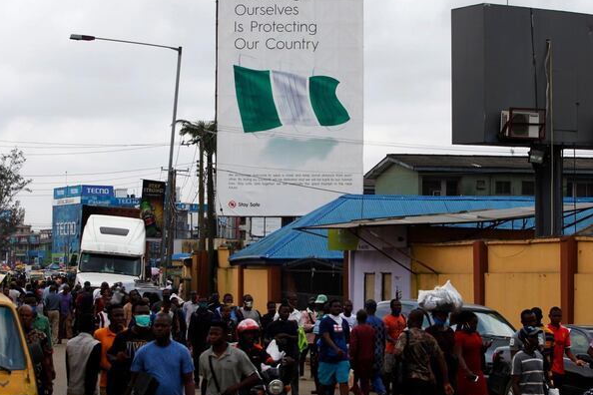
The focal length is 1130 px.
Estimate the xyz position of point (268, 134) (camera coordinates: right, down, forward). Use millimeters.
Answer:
(-1201, -2675, 47888)

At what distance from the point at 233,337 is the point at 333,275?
19.1 metres

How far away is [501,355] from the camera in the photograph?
18.0 m

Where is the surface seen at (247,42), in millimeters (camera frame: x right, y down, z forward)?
(-2078, -6526, 47721)

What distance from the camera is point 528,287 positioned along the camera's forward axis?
24546 millimetres

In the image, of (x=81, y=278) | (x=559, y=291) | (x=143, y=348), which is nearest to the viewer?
(x=143, y=348)

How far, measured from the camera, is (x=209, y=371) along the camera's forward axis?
11453 millimetres

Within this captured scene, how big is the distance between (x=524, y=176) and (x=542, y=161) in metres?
34.9

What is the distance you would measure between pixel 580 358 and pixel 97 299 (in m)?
13.1

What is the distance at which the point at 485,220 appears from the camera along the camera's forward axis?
28726mm

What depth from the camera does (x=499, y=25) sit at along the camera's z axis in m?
27.9

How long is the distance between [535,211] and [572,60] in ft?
13.0

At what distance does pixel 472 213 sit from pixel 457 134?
11.8ft

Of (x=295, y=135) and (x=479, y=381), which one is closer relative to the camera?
(x=479, y=381)

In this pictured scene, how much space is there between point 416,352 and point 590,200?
34888 mm

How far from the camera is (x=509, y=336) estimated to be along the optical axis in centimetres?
1941

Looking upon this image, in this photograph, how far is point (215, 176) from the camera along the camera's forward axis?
50739 mm

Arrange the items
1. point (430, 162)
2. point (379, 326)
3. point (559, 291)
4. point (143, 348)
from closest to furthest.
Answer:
point (143, 348), point (379, 326), point (559, 291), point (430, 162)

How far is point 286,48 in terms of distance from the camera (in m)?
48.0

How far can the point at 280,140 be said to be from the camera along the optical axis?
48.0m

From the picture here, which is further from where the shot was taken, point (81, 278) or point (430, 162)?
point (430, 162)

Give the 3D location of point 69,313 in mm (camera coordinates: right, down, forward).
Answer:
(-6751, 3457, 33661)

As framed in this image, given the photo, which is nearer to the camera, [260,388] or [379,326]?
[260,388]
